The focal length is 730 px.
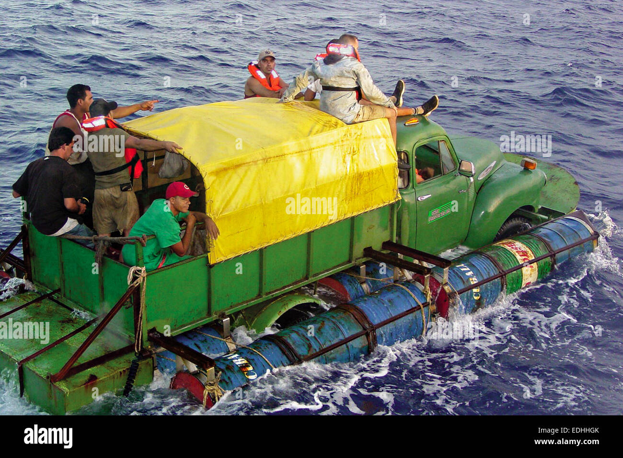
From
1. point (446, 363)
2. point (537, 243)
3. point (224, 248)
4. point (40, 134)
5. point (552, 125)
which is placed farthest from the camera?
point (552, 125)

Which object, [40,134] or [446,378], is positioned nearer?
[446,378]

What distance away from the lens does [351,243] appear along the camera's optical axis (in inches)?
368

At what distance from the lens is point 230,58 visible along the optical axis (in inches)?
905

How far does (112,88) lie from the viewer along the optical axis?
19.5 metres

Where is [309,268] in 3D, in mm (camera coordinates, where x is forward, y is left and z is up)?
(8891, 20, -473)

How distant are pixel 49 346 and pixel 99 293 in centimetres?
74

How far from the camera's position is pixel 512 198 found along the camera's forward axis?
11.1 meters

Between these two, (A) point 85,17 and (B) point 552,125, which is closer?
(B) point 552,125

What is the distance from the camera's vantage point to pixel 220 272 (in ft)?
25.9

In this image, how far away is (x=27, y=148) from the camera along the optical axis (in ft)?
51.4

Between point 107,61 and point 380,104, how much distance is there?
1386cm

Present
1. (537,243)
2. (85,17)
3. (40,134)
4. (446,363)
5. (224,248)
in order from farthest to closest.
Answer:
(85,17)
(40,134)
(537,243)
(446,363)
(224,248)

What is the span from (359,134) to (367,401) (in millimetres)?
3206

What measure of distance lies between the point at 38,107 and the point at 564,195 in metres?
12.5

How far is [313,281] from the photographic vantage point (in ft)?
29.5

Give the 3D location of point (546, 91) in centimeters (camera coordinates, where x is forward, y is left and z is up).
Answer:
(2228, -713, 418)

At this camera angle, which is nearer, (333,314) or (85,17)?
(333,314)

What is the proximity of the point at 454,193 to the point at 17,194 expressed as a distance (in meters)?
5.79

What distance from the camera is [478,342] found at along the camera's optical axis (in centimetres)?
982

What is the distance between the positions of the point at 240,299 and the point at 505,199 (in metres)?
4.78

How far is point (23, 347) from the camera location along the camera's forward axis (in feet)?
24.8

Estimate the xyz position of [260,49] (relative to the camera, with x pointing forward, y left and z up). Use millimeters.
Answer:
(23438, 1614, 5743)
